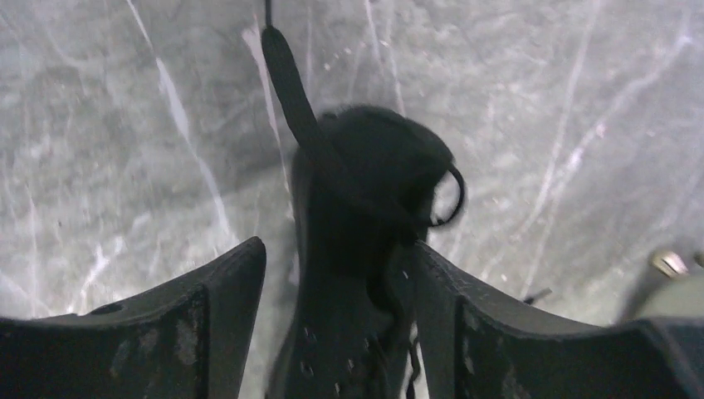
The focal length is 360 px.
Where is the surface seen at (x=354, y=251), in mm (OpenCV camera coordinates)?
(2, 20, 144)

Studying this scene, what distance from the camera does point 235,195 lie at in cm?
17.0

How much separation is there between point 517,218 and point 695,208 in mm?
294

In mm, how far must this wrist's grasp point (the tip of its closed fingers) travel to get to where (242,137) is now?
65

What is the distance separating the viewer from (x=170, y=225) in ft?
0.530

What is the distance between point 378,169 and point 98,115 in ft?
0.360

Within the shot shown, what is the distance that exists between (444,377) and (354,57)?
0.142 meters

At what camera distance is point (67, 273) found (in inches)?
5.91

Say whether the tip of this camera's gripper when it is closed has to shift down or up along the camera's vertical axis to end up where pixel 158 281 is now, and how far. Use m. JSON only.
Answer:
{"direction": "down", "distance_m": 0.020}

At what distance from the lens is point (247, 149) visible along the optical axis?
165 mm

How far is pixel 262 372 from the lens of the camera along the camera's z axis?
0.695ft

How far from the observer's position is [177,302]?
81mm

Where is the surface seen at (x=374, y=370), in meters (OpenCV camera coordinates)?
(0.011, 0.079, 0.168)

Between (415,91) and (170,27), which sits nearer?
(170,27)

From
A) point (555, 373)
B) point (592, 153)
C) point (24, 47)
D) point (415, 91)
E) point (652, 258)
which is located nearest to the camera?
point (555, 373)

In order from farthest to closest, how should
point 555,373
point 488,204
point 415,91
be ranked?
point 488,204
point 415,91
point 555,373

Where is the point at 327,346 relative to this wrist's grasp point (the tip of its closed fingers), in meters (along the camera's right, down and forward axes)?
(-0.004, 0.046, 0.007)

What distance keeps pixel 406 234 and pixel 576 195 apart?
218 millimetres

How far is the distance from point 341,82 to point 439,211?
10.5cm

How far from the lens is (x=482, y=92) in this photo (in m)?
0.214

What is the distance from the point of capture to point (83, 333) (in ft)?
0.162

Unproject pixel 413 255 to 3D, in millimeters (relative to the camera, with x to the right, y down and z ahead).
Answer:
(25, 22, 145)

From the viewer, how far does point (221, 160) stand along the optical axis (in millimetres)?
162

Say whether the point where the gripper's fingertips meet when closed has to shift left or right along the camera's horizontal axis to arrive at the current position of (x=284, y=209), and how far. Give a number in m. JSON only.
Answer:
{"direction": "left", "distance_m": 0.028}

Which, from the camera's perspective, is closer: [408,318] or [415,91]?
[408,318]

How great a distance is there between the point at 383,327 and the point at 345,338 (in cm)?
1.8

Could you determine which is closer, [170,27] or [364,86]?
[170,27]
